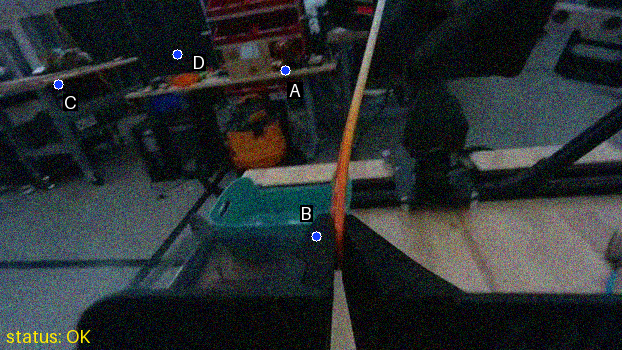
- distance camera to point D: 3.92 m.
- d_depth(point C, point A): 0.51 m.
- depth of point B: 0.09 m.
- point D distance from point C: 1.33 m.
